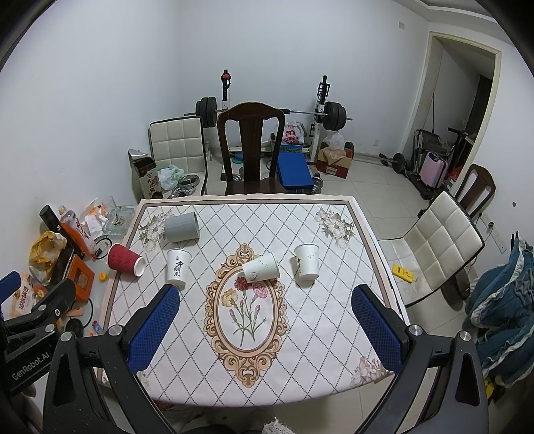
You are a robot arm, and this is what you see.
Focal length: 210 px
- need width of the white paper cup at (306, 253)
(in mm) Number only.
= 59
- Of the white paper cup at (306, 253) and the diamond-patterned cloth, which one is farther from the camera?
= white paper cup
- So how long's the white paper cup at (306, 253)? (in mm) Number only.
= 101
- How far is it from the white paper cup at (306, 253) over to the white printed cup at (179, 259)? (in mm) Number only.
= 353
